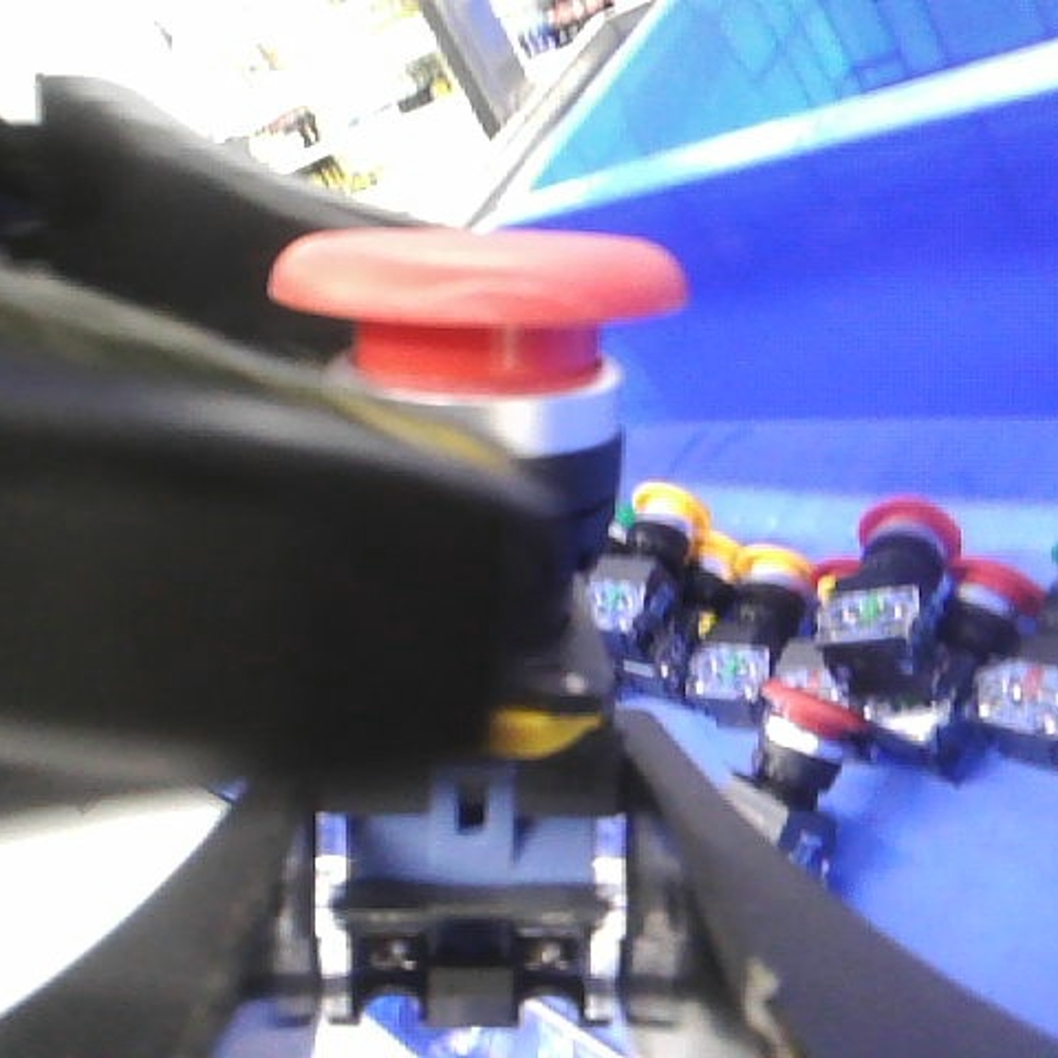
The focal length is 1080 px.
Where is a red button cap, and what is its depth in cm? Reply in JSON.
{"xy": [457, 309], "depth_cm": 8.8}
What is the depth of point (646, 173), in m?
0.506
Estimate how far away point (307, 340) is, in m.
0.133
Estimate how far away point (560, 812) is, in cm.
9.4
